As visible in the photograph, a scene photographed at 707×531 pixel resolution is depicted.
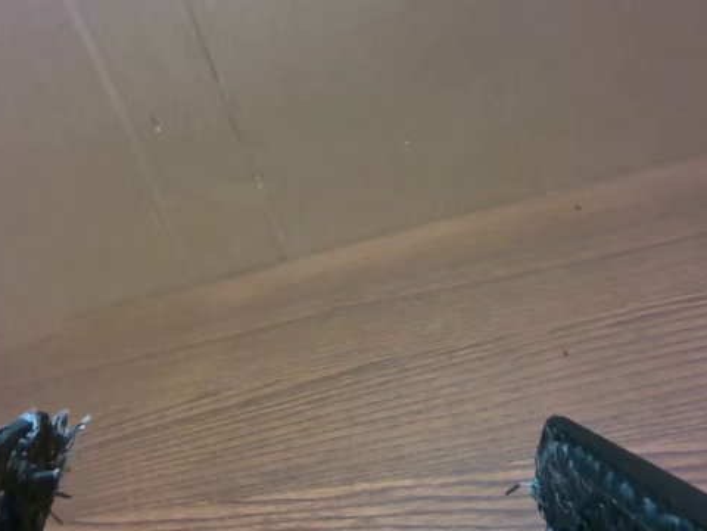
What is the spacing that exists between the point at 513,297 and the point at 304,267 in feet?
0.911

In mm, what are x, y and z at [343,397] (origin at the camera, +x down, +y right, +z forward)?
(105, -8, 384)

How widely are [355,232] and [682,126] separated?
15.33 inches

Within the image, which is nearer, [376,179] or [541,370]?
[541,370]

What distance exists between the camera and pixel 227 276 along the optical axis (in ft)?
2.217

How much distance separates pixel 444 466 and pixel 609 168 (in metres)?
0.450

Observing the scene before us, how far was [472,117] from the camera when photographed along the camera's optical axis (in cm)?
57.2

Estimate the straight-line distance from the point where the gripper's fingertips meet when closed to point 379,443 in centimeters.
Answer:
25.6

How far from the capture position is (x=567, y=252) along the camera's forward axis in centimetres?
47.7

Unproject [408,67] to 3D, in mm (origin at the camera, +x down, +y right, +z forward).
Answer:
(-225, 62, 548)

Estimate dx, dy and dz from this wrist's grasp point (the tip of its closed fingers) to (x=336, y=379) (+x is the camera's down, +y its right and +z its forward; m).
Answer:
(0.062, -0.005, 0.312)

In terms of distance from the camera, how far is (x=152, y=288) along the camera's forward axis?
2.272 feet

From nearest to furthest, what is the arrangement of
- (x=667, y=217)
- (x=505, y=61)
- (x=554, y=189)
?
1. (x=667, y=217)
2. (x=505, y=61)
3. (x=554, y=189)

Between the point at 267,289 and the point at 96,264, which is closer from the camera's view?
the point at 267,289

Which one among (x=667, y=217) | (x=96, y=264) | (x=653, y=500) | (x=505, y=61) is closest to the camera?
(x=653, y=500)

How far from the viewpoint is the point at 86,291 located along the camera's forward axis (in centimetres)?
70.0

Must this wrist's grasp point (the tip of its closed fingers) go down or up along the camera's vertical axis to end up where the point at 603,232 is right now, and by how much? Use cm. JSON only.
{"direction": "up", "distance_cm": 6.7}

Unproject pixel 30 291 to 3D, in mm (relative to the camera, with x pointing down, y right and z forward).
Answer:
(41, -510, 705)

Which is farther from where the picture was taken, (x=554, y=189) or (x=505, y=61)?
(x=554, y=189)

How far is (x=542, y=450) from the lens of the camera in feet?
0.324

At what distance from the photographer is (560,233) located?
511mm

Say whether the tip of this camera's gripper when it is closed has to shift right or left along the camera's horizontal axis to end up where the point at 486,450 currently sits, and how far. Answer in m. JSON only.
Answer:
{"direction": "right", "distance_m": 0.092}

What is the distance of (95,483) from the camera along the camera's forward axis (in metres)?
0.373

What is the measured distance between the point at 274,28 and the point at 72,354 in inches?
19.04

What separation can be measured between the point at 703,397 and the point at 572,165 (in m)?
0.358

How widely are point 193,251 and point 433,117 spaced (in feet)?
1.207

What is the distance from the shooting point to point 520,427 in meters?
0.314
